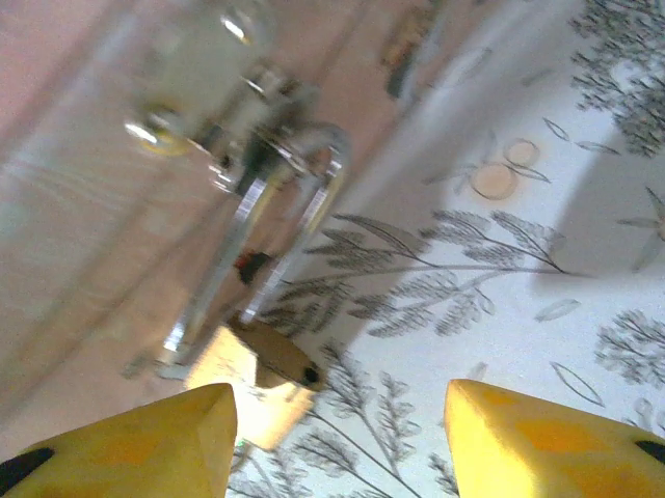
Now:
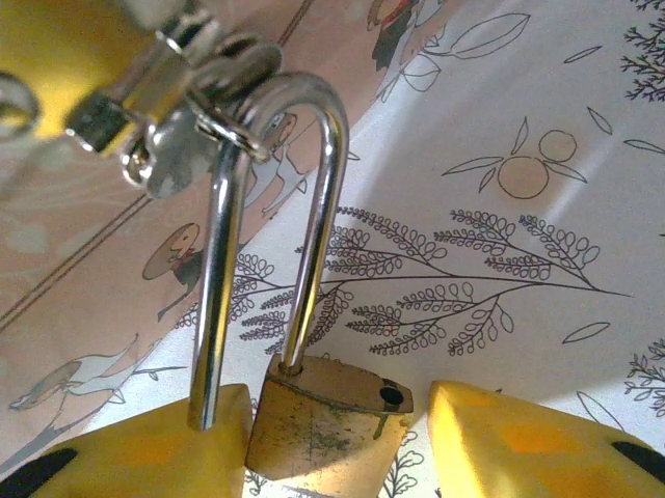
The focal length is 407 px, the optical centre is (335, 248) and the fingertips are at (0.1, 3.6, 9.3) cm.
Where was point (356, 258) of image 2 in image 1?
[355, 256]
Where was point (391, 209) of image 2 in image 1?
[383, 214]
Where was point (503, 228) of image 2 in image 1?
[479, 224]
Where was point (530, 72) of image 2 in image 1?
[496, 95]
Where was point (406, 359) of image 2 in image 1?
[401, 340]
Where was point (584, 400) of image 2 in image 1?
[561, 372]
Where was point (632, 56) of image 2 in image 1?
[579, 75]
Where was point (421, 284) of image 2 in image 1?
[410, 275]
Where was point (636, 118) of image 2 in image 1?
[587, 125]
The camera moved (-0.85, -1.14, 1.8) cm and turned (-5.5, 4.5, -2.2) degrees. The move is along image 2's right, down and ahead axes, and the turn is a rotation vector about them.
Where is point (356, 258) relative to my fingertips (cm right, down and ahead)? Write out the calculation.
Match in image 1: (355, 256)
Lens distortion: small
With the camera's turn undone = (355, 256) rotated by (5.5, -4.5, 2.2) degrees = (323, 217)
Parallax in y = 217 − 258 = -41 px
Pixels from centre = 217 − 248 = -31 px
Depth = (focal length × move down − pixels from centre × move ahead) ÷ parallax = (407 × (-1.14) − (-31) × 1.8) ÷ (-41) = (-463.98 − (-55.8)) ÷ (-41) = -408.18 ÷ (-41) = 10.0 cm
Right of the camera = (x − centre x) × depth ÷ focal length = (356 − 335) × 10.0 ÷ 407 = 0.5 cm
Down from the camera = (y − centre y) × depth ÷ focal length = (258 − 248) × 10.0 ÷ 407 = 0.2 cm
Offset = (right, down, depth) − fingertips = (0.5, 0.2, 10.0) − (0.1, 3.6, 9.3) = (0.4, -3.4, 0.7) cm
Would closing now pinch that exact spot? no
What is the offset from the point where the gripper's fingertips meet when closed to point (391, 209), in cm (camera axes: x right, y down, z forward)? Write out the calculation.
Match in image 1: (383, 214)
Lens distortion: small
With the camera's turn undone = (383, 214) rotated by (5.5, -4.5, 2.2) degrees = (353, 176)
Parallax in x = 353 − 391 = -38 px
Pixels from centre = 353 − 335 = 18 px
Depth = (focal length × move right − pixels from centre × move ahead) ÷ parallax = (407 × (-0.85) − 18 × 1.8) ÷ (-38) = (-345.95 − 32.4) ÷ (-38) = -378.35 ÷ (-38) = 10.0 cm
Right of the camera = (x − centre x) × depth ÷ focal length = (391 − 335) × 10.0 ÷ 407 = 1.4 cm
Down from the camera = (y − centre y) × depth ÷ focal length = (209 − 248) × 10.0 ÷ 407 = -1.0 cm
Offset = (right, down, depth) − fingertips = (1.4, -1.0, 10.0) − (0.1, 3.6, 9.3) = (1.3, -4.6, 0.7) cm
Would closing now pinch that exact spot? no
